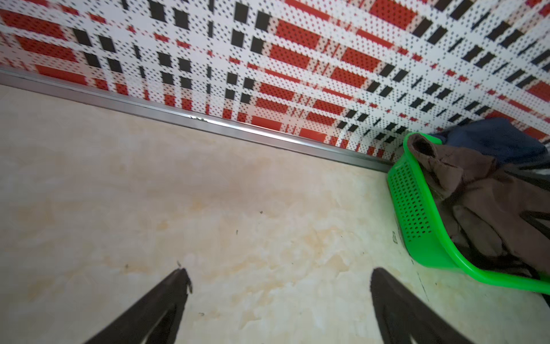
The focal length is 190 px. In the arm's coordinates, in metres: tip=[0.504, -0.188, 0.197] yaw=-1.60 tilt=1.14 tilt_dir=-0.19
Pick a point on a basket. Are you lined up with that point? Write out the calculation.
Basket: pixel (416, 208)
Where the gripper would land, going straight down: (229, 307)
Offset right in the picture ≈ 0.296 m
Offset up in the picture ≈ 0.137 m
Picture right, in the arm's axes = (cos(yaw), sin(yaw)) = (cos(-1.60), sin(-1.60)) = (-0.029, -1.000)
Picture up, in the arm's axes = (-sin(yaw), cos(yaw)) = (1.000, -0.029)
Move = offset right × picture right + offset up × picture up = 0.296 × (-0.029, -1.000) + 0.137 × (1.000, -0.029) = (0.128, -0.300) m
New position = tip + move = (0.504, -0.188) + (0.128, -0.300) = (0.632, -0.488) m
Length of the move = √(0.128² + (-0.300)²) = 0.326 m
Lined up (within 0.02 m)? 0.326 ≥ 0.02, so no
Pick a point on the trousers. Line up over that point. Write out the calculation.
Trousers: pixel (491, 202)
Where the gripper would land, going straight down: (229, 307)
Offset right in the picture ≈ 0.419 m
Offset up in the picture ≈ 0.143 m
Picture right, in the arm's axes = (cos(yaw), sin(yaw)) = (cos(-1.60), sin(-1.60)) = (-0.029, -1.000)
Picture up, in the arm's axes = (-sin(yaw), cos(yaw)) = (1.000, -0.029)
Move = offset right × picture right + offset up × picture up = 0.419 × (-0.029, -1.000) + 0.143 × (1.000, -0.029) = (0.131, -0.423) m
New position = tip + move = (0.504, -0.188) + (0.131, -0.423) = (0.635, -0.611) m
Length of the move = √(0.131² + (-0.423)²) = 0.443 m
Lined up to begin with (within 0.02 m)? 0.443 ≥ 0.02, so no
